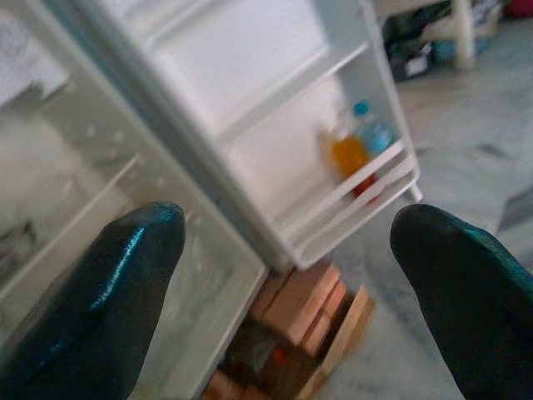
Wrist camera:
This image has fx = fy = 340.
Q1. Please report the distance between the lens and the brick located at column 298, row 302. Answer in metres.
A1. Its depth is about 0.77 m.

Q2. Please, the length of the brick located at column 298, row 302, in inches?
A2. 8 in or so.

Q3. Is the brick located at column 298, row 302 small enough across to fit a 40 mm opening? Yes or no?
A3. No.

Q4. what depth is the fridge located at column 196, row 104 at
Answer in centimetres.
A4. Depth: 58 cm.

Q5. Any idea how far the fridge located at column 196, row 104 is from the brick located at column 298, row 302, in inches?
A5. My estimate is 19 in.

